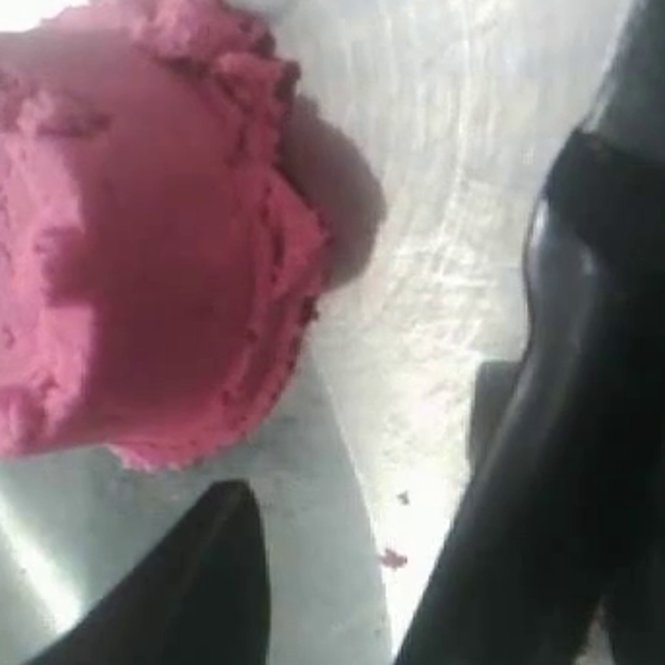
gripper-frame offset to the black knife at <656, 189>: Right by 0.024 m, up by 0.053 m, back by 0.010 m
